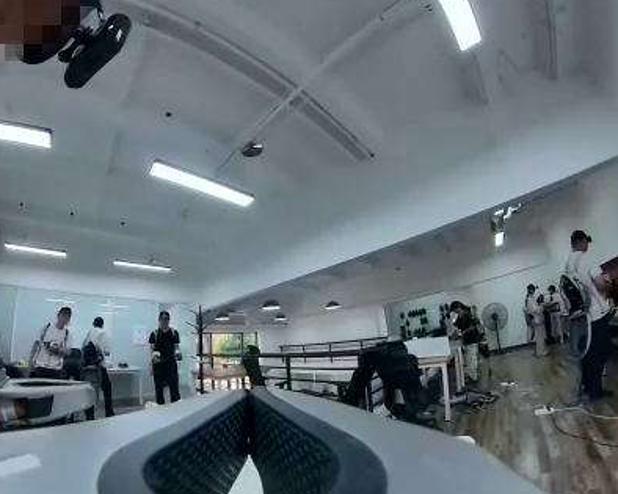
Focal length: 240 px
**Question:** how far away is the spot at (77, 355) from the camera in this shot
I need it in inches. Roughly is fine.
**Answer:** 102

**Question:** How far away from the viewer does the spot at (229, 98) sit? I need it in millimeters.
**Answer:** 2227

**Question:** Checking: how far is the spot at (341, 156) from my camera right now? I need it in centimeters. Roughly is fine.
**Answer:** 336

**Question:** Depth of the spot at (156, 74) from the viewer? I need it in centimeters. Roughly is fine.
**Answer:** 173

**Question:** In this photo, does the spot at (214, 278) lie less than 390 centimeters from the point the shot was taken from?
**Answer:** nope

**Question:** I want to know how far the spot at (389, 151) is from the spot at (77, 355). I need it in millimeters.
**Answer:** 5899

